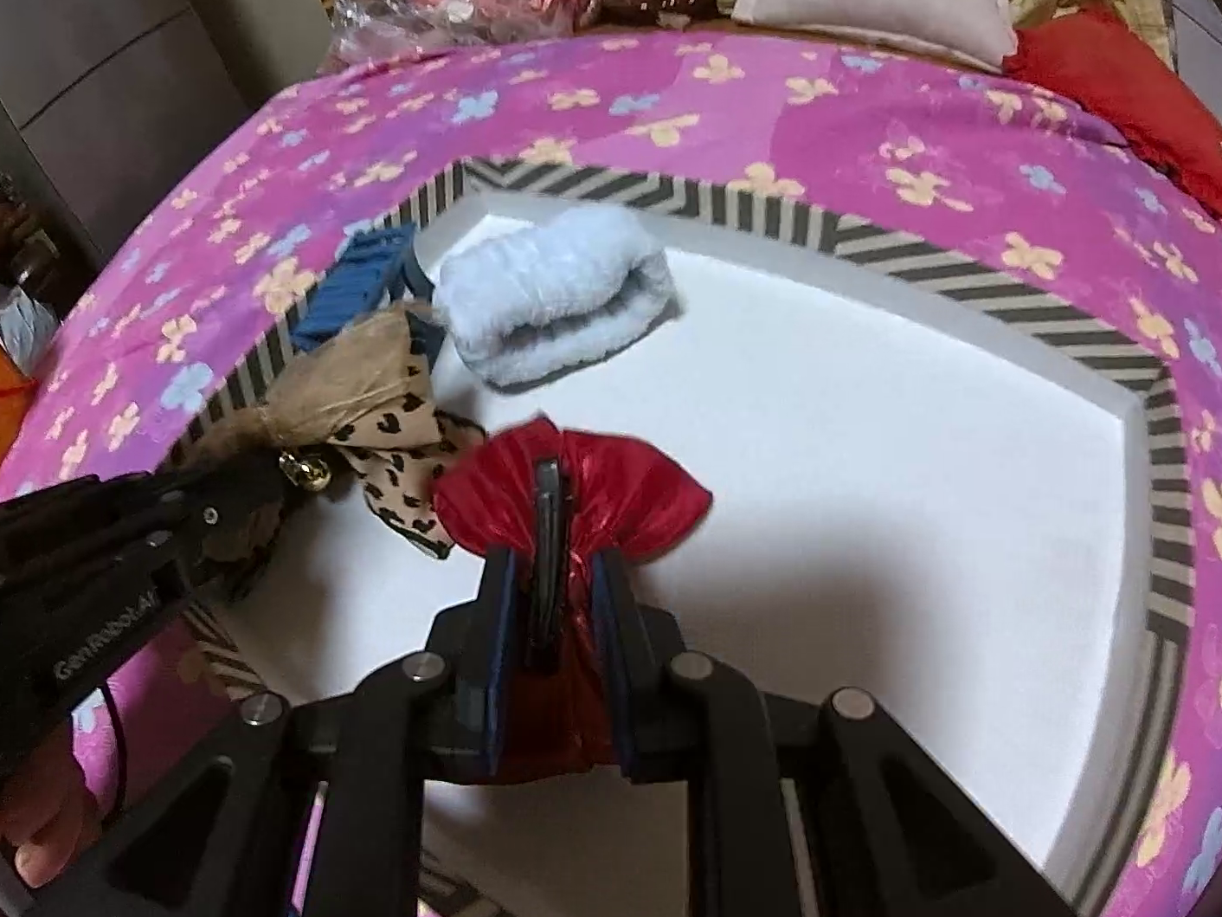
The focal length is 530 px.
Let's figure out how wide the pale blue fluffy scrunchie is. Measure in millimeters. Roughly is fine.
77 mm
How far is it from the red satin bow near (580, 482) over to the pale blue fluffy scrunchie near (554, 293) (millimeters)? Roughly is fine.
67 mm
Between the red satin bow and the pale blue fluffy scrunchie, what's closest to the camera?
the red satin bow
